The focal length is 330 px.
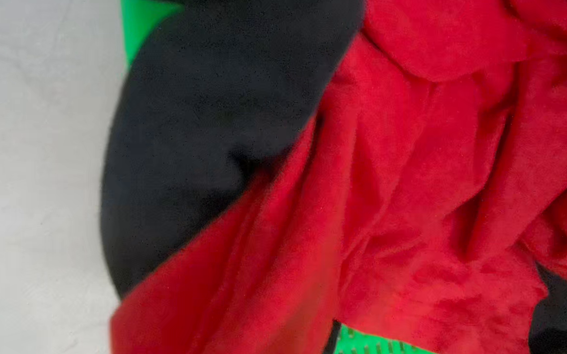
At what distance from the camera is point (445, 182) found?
6.67 inches

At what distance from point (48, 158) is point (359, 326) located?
0.166m

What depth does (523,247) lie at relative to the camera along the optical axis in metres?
0.190

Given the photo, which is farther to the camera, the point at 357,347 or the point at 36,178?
the point at 357,347

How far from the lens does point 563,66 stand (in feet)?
0.579

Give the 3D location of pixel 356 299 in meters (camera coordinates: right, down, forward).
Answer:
(0.032, 0.054, 0.159)

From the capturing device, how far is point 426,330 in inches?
6.78

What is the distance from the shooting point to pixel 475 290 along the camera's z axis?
0.604 ft

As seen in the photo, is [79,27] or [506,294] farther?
[506,294]

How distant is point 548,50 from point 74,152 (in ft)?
0.722

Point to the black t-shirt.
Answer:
(212, 112)

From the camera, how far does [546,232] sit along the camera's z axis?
0.599ft

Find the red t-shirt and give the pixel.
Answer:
(439, 163)

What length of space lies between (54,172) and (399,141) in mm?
161

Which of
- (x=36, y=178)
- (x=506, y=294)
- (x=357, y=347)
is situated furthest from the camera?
(x=506, y=294)

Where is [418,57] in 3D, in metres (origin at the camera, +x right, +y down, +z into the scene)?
(0.057, -0.049, 0.163)

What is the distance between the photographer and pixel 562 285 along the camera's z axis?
193 millimetres

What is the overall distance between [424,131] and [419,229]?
4.3cm

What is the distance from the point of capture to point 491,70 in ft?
0.581
